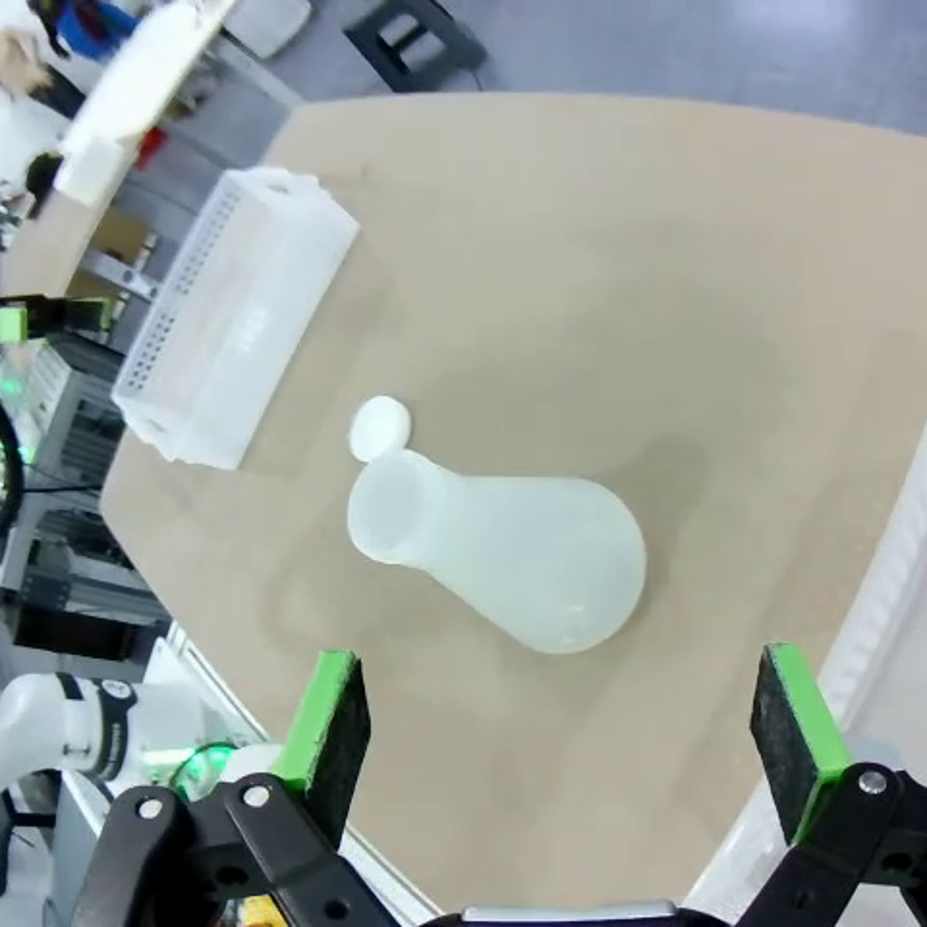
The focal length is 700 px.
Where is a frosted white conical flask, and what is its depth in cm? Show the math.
Location: (545, 555)
Edge pixels: (464, 599), (532, 478)
Size in the image = √((532 − 464)² + (599 − 478)²) = 139 px
True size ≈ 6.9 cm
Depth = focal length × true size ÷ size in the image = 700 × 6.9 ÷ 139 = 34.7 cm
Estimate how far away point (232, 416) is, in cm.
61.0
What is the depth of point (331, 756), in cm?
10.8
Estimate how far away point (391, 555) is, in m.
0.278
